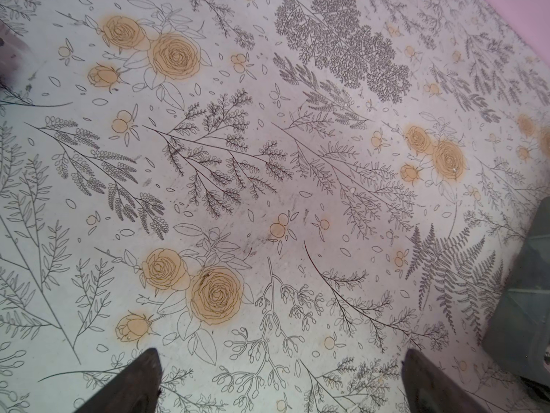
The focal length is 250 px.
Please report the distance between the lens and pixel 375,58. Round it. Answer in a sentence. Pixel 375,58 sits about 27 centimetres away.
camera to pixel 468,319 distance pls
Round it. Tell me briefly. 23 centimetres or so.
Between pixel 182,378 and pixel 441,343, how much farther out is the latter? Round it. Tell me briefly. About 5 centimetres.
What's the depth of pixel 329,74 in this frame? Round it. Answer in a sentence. It's about 25 centimetres away.
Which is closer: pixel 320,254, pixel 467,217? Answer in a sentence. It looks like pixel 320,254 is nearer.
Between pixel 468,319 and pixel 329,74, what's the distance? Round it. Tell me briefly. 26 centimetres
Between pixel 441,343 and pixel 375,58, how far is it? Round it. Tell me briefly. Best guess: 27 centimetres.
